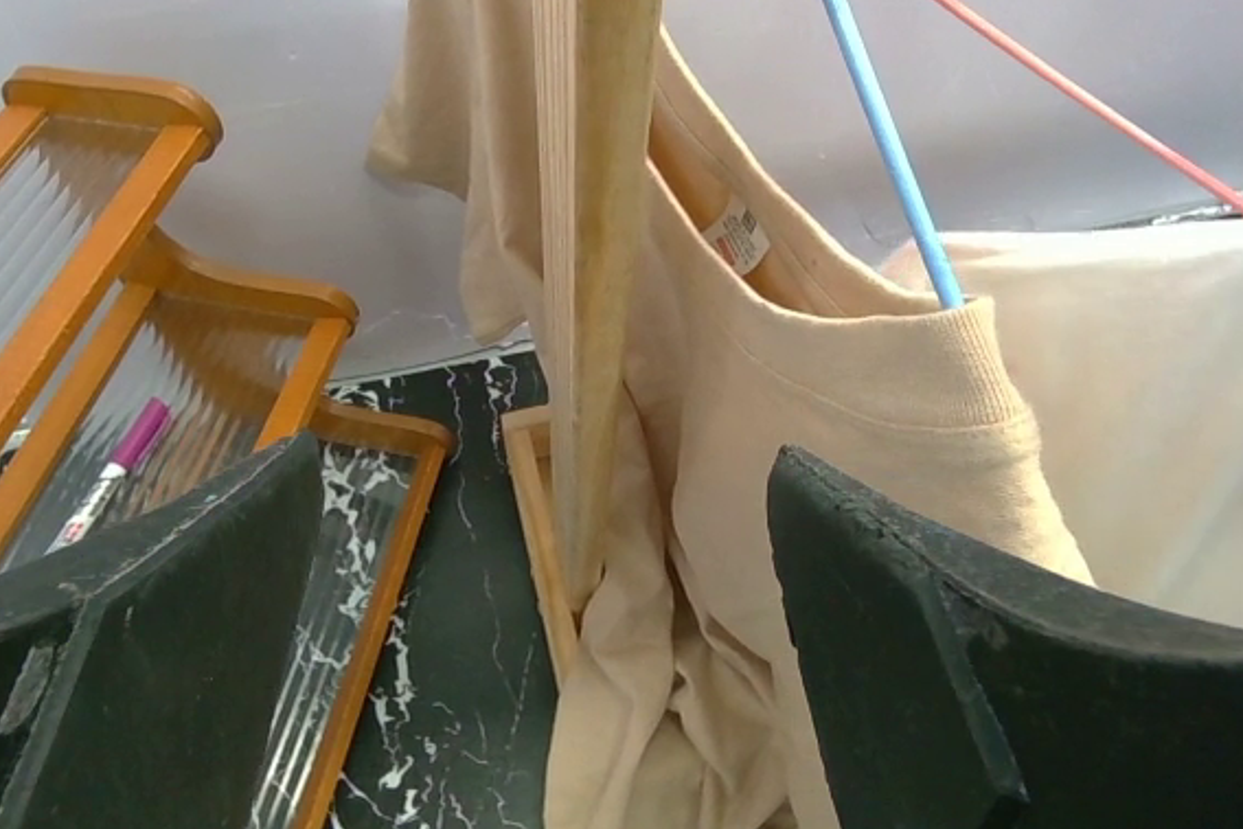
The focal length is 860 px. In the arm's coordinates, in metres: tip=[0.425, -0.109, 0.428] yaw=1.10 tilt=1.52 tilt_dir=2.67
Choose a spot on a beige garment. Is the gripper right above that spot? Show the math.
Beige garment: at (685, 751)
Where the gripper would land: (553, 820)
Gap right in the image ~ 0.069 m
Gap up in the image ~ 0.030 m
Image right, in the arm's axes = (cos(yaw), sin(yaw)) = (cos(1.10), sin(1.10)) = (0.454, 0.891)
Image up, in the arm's axes = (-sin(yaw), cos(yaw)) = (-0.891, 0.454)
Move = gap right * image right + gap up * image up = 0.069 * (0.454, 0.891) + 0.030 * (-0.891, 0.454) = (0.005, 0.075) m
Goal = tip + move = (0.425, -0.109) + (0.005, 0.075) = (0.430, -0.034) m
Distance to move = sqrt(0.005**2 + 0.075**2) = 0.075 m
Lined up (within 0.02 m)? 0.075 >= 0.02, so no
